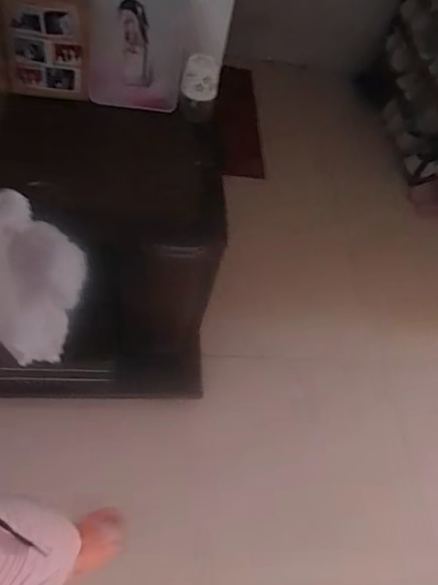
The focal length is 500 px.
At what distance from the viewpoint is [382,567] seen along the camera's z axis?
1263mm

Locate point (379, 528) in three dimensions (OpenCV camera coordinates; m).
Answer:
(0.421, 0.617, 1.330)

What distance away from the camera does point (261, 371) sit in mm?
1508

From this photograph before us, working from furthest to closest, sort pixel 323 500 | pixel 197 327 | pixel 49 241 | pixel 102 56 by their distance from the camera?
pixel 323 500, pixel 197 327, pixel 102 56, pixel 49 241

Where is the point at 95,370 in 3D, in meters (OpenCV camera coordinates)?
(-0.297, 0.185, 1.182)

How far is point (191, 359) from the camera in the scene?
1262 mm

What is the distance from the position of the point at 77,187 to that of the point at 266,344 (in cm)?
79.9

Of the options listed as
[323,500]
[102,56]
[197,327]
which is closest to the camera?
[102,56]

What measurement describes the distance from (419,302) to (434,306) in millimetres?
65

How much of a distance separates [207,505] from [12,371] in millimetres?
607

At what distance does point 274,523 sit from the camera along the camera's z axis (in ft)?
4.308

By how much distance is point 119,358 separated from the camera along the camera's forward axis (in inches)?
50.09

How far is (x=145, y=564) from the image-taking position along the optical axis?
1.150m

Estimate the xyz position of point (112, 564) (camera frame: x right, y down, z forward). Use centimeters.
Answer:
(-23.6, 60.0, 110.6)

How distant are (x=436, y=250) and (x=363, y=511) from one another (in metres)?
1.345

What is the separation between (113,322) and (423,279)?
1.651 m

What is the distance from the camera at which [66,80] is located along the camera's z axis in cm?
107.4

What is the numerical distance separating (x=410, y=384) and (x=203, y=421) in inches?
25.69

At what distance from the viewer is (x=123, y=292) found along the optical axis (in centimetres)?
121.9

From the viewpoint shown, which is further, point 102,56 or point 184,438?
point 184,438

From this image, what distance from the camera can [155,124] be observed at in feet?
3.714

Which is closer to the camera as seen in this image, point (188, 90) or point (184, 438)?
point (188, 90)
